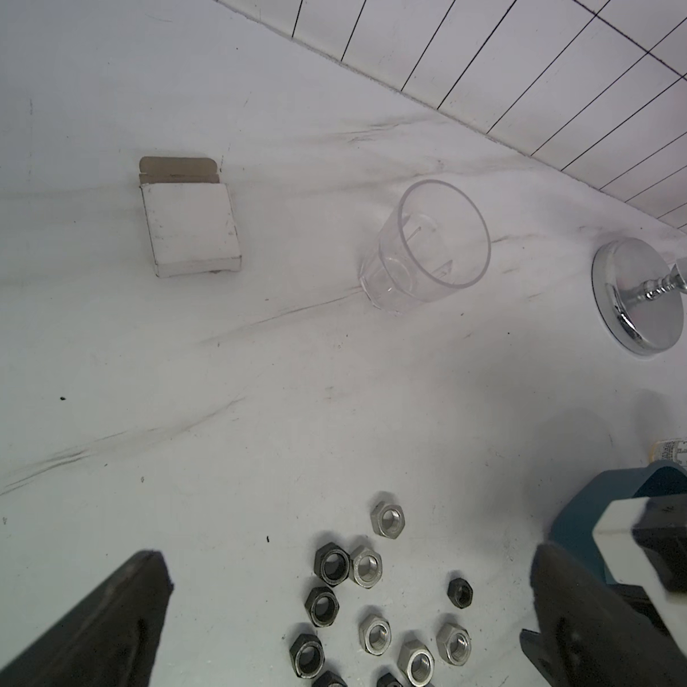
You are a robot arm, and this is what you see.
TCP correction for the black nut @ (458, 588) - 10 cm right, 22 cm down
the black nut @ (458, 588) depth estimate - 32 cm
